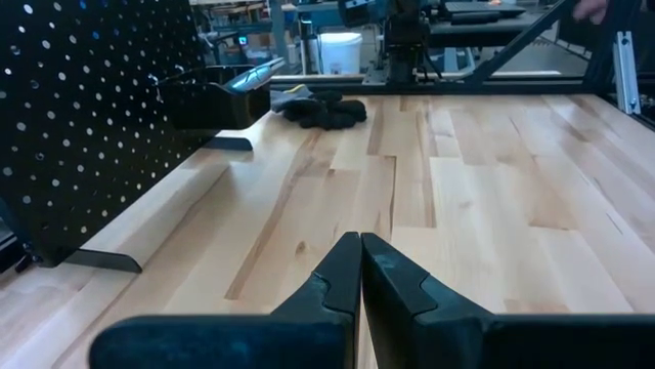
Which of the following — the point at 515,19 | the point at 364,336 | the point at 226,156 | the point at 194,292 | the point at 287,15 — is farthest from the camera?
the point at 287,15

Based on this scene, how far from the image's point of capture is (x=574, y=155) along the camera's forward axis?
0.432 meters

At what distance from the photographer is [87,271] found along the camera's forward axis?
31.1cm

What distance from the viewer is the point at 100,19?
12.32 inches

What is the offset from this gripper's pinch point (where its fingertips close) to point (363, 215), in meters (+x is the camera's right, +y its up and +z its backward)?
(0.026, -0.011, -0.244)

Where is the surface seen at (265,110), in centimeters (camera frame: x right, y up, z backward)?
(-8.1, 9.7, -41.6)

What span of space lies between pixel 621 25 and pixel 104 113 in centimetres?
78.1

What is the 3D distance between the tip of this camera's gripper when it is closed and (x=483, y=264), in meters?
0.217

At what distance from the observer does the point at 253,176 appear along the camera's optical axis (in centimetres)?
44.3

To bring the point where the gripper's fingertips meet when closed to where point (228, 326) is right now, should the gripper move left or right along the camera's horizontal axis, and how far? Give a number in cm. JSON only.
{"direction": "left", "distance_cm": 2.1}

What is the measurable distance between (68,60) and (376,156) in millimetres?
351

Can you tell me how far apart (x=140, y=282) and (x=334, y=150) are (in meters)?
0.300

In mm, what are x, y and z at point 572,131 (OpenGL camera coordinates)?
(364, 84, -492)

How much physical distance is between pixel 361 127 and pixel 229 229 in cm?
30.0

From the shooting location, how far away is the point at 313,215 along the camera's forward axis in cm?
36.0

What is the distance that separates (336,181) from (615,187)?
31.5 cm

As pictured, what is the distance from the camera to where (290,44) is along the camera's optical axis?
288.7 cm

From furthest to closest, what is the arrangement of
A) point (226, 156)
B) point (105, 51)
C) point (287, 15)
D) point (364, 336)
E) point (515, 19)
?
1. point (287, 15)
2. point (515, 19)
3. point (226, 156)
4. point (105, 51)
5. point (364, 336)

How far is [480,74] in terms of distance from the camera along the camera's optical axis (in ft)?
2.140

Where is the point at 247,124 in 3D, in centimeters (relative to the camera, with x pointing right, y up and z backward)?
(-9.6, 7.3, -38.1)

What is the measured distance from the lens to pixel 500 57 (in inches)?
24.78

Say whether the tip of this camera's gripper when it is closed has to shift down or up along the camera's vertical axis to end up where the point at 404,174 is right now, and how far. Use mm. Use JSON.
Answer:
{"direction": "up", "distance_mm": 35}

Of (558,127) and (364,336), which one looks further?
(558,127)

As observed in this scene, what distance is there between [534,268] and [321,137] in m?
0.349

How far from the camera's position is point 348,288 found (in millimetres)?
68

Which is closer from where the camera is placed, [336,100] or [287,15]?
[336,100]

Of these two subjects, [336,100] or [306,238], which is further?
[336,100]
